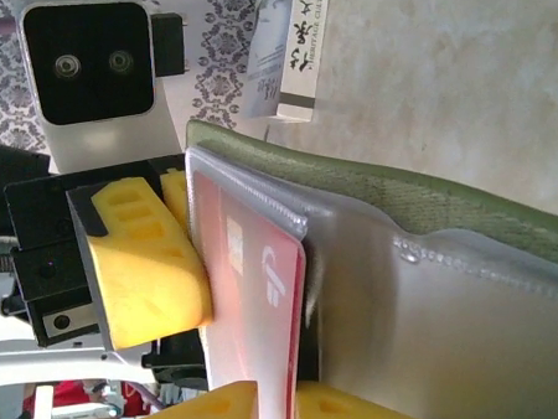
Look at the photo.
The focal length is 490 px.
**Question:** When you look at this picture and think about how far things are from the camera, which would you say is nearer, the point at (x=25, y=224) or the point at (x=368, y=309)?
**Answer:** the point at (x=368, y=309)

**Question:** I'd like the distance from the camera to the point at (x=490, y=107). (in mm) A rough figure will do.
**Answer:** ~276 millimetres

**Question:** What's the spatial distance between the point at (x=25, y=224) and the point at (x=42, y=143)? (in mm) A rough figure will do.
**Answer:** ~566 millimetres

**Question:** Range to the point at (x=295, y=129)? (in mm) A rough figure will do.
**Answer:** ~586 millimetres

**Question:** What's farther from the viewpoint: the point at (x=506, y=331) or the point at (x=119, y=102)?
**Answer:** the point at (x=119, y=102)

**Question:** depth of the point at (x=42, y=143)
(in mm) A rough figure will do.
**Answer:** ~676 millimetres

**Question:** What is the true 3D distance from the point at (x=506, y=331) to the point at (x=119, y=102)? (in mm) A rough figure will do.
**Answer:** ~161 millimetres

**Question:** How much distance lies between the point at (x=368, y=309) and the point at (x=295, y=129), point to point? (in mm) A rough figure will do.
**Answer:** ~514 millimetres

